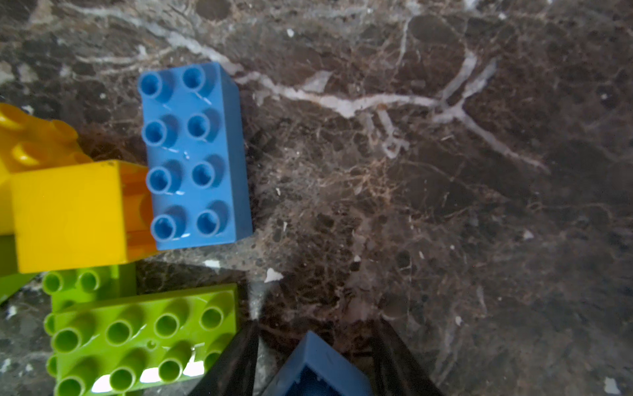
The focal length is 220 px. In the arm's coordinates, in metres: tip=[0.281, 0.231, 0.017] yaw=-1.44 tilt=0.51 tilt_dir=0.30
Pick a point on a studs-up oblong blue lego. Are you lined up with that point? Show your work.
Studs-up oblong blue lego: pixel (196, 180)
Where the gripper would land: (311, 332)
Error right in the image ≈ -0.041 m
Error up in the image ≈ 0.059 m
Image right, in the arm's axes = (cos(yaw), sin(yaw)) = (cos(-1.44), sin(-1.44)) = (0.130, -0.991)
Image up, in the arm's axes = (-sin(yaw), cos(yaw)) = (0.991, 0.130)
Move = error right · image right + error up · image up = -0.041 · (0.130, -0.991) + 0.059 · (0.991, 0.130) = (0.053, 0.048) m
Target = tip + move = (0.281, 0.231) + (0.053, 0.048) = (0.334, 0.279) m
Length of the move = √(0.053² + 0.048²) = 0.072 m
Lined up (within 0.02 m)? 0.072 ≥ 0.02, so no
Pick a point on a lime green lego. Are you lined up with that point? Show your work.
Lime green lego: pixel (126, 344)
Where the gripper would land: (311, 332)
Error right in the image ≈ -0.074 m
Error up in the image ≈ -0.001 m
Image right, in the arm's axes = (cos(yaw), sin(yaw)) = (cos(-1.44), sin(-1.44)) = (0.130, -0.991)
Image up, in the arm's axes = (-sin(yaw), cos(yaw)) = (0.991, 0.130)
Move = error right · image right + error up · image up = -0.074 · (0.130, -0.991) + (-0.001) · (0.991, 0.130) = (-0.011, 0.073) m
Target = tip + move = (0.281, 0.231) + (-0.011, 0.073) = (0.270, 0.304) m
Length of the move = √((-0.011)² + 0.073²) = 0.074 m
Lined up (within 0.02 m)? 0.074 ≥ 0.02, so no
